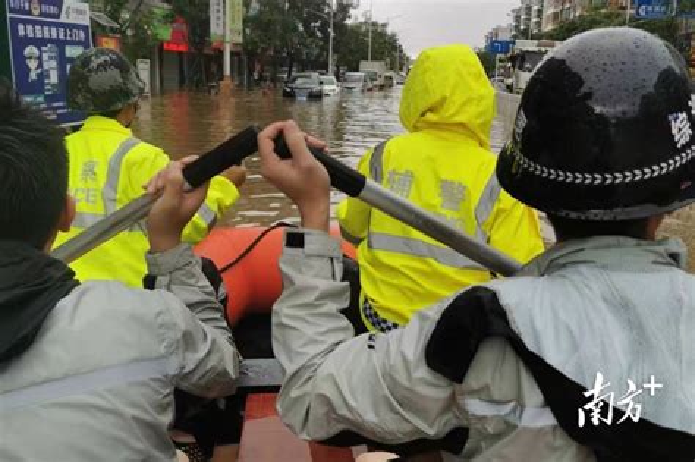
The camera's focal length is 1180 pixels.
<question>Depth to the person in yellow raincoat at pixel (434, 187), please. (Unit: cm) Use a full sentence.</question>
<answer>The z-distance from the camera to the person in yellow raincoat at pixel (434, 187) is 346.9 cm.</answer>
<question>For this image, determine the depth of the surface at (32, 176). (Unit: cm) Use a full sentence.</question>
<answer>From where the picture was taken, the surface at (32, 176) is about 245.4 cm away.</answer>
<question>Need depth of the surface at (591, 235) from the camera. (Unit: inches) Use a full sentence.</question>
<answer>From where the picture was taken, the surface at (591, 235) is about 94.2 in away.</answer>
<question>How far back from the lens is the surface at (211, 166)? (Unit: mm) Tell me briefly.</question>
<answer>The surface at (211, 166) sits 2629 mm from the camera.</answer>
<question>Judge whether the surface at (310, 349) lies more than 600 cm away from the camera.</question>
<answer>No</answer>
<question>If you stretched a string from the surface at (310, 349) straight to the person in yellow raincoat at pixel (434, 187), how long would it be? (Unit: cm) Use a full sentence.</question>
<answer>The estimated distance from the person in yellow raincoat at pixel (434, 187) to the surface at (310, 349) is 110.4 cm.</answer>
